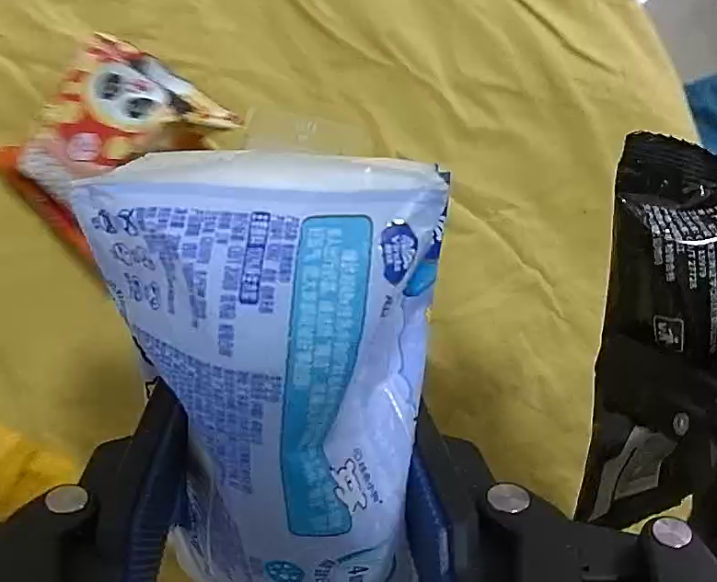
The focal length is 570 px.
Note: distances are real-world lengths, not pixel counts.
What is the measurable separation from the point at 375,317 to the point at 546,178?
243 millimetres

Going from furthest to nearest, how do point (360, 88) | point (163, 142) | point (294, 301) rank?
point (360, 88), point (163, 142), point (294, 301)

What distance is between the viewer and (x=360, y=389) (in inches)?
3.37

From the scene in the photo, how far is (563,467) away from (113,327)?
0.244 meters

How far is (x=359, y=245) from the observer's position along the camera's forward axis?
0.082 metres

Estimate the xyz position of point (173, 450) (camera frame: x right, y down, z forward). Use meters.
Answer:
(-0.031, 0.028, 0.091)

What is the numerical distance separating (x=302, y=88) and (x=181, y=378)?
0.688 feet

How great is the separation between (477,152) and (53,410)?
24.5 cm

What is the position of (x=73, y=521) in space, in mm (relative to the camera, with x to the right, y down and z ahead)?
(-38, 33, 67)

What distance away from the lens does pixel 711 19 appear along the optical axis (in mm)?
1483

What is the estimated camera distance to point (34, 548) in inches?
2.35

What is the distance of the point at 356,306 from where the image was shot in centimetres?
8.2

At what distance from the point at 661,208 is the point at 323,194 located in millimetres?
98

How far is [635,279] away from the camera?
13.9 centimetres

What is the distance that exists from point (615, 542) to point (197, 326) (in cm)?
7.4

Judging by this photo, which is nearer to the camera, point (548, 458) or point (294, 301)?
point (294, 301)

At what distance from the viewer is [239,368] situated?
0.083 metres

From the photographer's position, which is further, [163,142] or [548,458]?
[548,458]

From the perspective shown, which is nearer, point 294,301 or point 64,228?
point 294,301

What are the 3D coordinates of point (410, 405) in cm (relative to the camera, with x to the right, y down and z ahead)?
(0.9, 1.9, 9.5)

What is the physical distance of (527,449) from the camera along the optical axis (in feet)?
0.928

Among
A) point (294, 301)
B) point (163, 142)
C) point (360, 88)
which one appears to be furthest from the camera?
point (360, 88)

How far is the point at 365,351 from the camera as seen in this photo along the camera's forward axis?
8.4 centimetres
